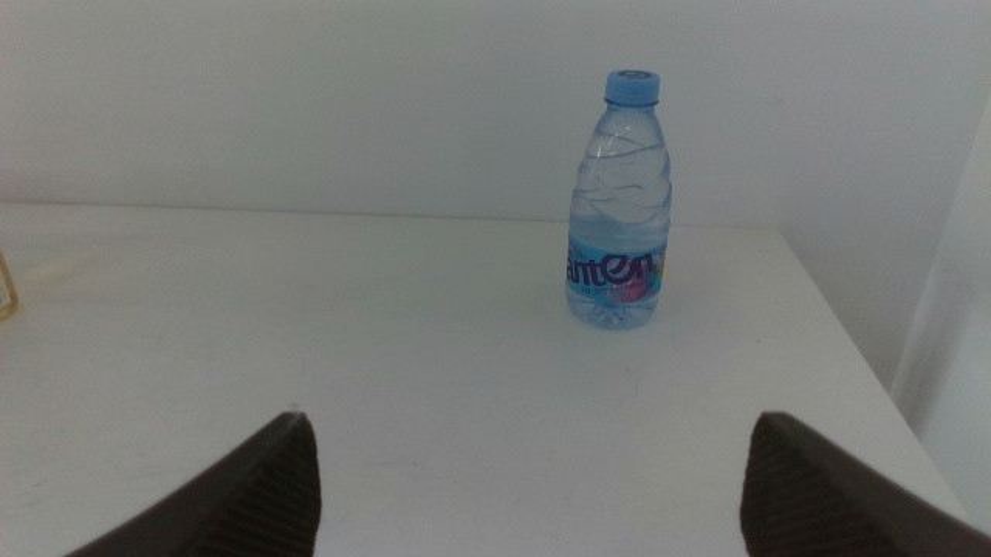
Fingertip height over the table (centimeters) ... 17.2
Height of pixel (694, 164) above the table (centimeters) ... 5.8
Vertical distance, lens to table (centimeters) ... 25.6
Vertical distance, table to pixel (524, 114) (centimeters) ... 9.6
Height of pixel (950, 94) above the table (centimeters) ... 12.7
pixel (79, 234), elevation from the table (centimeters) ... 0.0
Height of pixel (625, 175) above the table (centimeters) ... 11.0
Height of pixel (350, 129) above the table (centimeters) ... 7.5
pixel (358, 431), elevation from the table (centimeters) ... 0.0
